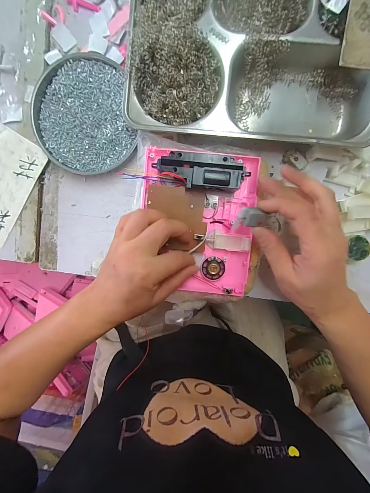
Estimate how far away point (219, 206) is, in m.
0.242
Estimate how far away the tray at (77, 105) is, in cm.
28.6
